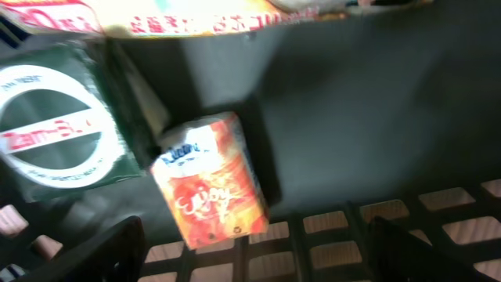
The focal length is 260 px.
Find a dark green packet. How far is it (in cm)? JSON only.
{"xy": [79, 145], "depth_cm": 11.0}
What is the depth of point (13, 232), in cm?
16.3
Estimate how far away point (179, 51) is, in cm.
14.1
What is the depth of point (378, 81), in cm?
14.5
